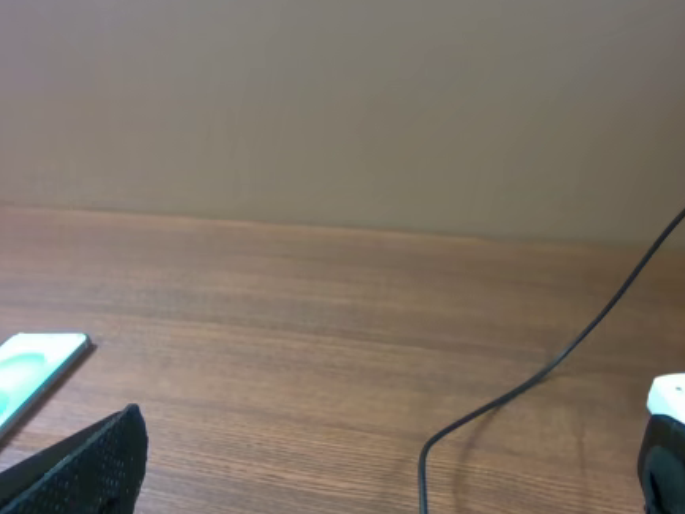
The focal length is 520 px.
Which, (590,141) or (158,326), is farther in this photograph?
(590,141)

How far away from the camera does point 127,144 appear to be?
2.240 feet

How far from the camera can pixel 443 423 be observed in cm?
34.1

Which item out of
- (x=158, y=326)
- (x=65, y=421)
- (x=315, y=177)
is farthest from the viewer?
(x=315, y=177)

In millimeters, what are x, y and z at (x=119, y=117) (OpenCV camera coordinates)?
(-277, -175, 668)

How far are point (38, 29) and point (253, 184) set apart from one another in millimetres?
309

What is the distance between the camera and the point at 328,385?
0.38 m

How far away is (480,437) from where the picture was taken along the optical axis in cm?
32.7

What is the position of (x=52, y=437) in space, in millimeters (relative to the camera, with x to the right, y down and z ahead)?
(-188, 118, 356)

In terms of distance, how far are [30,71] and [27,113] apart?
0.06m

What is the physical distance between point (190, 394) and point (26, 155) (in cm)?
52.3

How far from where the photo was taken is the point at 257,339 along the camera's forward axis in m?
0.44

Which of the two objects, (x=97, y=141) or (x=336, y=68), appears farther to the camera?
(x=97, y=141)

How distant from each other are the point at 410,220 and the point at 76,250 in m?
0.39

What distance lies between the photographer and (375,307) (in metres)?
0.47

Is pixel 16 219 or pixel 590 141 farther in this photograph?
pixel 16 219

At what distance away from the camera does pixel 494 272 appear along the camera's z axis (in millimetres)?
522

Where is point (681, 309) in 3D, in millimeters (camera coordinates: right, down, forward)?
(312, 48, 442)

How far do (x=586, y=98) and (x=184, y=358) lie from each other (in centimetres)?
46.4

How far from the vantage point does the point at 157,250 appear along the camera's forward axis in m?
0.61

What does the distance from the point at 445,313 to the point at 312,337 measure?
0.397ft

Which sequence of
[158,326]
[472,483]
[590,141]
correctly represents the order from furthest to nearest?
[590,141], [158,326], [472,483]

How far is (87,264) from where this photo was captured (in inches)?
22.90
